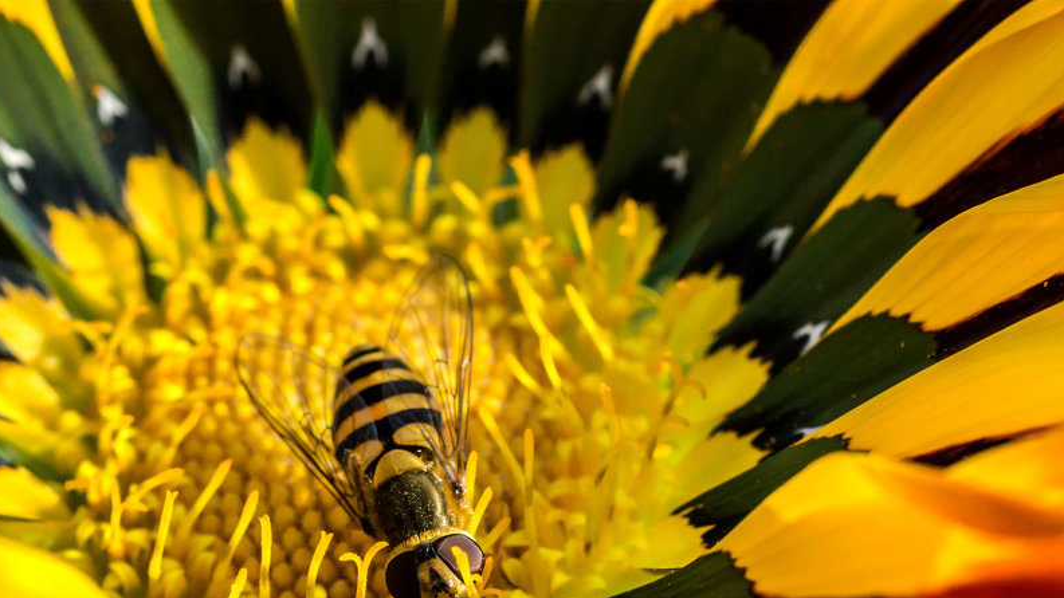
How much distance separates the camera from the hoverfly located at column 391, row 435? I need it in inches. 2.7 in
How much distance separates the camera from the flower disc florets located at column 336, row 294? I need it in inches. 2.9 in
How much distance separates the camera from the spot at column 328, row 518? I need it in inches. 2.7 in
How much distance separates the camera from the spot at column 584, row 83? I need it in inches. 3.0 in
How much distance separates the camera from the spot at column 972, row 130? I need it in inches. 2.5 in
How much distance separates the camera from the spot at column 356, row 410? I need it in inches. 2.7 in
